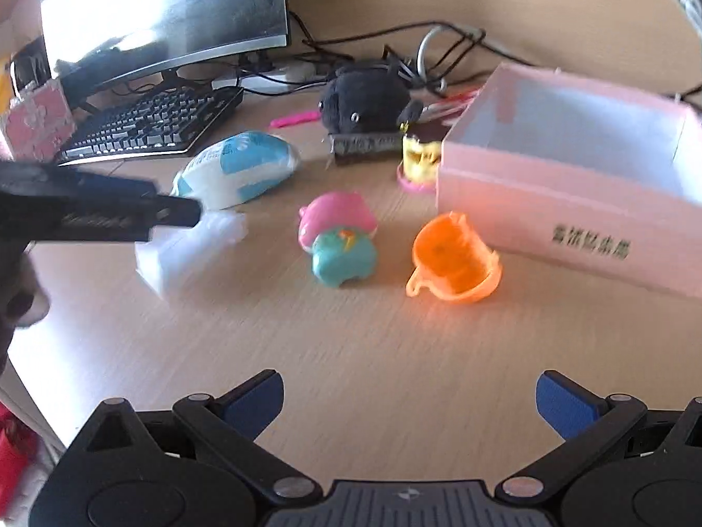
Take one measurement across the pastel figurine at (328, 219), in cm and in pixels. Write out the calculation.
Actual span ~ 4.6 cm
Opposite edges: (299, 227), (369, 209)
Apparent span = sqrt((369 - 299)**2 + (227 - 209)**2) = 72 px
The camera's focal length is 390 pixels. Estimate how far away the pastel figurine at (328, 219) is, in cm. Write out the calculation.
Depth = focal length * actual span / apparent span = 390 * 4.6 / 72 = 24.9 cm
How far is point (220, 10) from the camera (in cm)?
37.5
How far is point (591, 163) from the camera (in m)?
0.313
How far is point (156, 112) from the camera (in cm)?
43.4
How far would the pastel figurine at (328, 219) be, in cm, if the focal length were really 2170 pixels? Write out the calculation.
Depth = focal length * actual span / apparent span = 2170 * 4.6 / 72 = 138.6 cm
